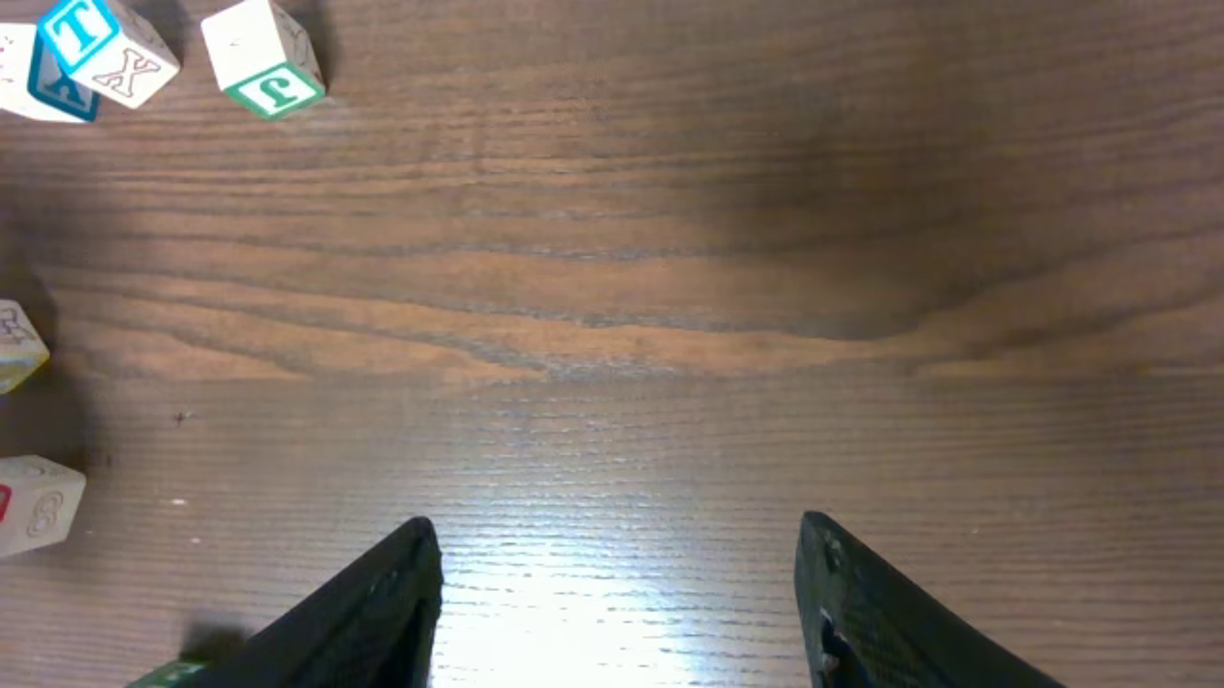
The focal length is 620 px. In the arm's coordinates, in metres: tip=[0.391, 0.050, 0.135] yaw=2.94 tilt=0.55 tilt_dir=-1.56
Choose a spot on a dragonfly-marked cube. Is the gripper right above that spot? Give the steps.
Dragonfly-marked cube: pixel (261, 50)
Spot straight below the gripper: (655, 472)
Error right in the picture ≈ -0.150 m
Error up in the picture ≈ 0.159 m
Picture right, in the arm's axes = (cos(yaw), sin(yaw)) = (cos(2.94), sin(2.94)) = (-0.980, 0.200)
Picture up, in the arm's axes = (-sin(yaw), cos(yaw)) = (-0.200, -0.980)
Move = error right · picture right + error up · picture up = -0.150 · (-0.980, 0.200) + 0.159 · (-0.200, -0.980) = (0.115, -0.186) m
Goal = tip + move = (0.391, 0.050) + (0.115, -0.186) = (0.506, -0.136) m
Length of the move = √(0.115² + (-0.186)²) = 0.219 m
Lined up (within 0.02 m)? 0.219 ≥ 0.02, so no
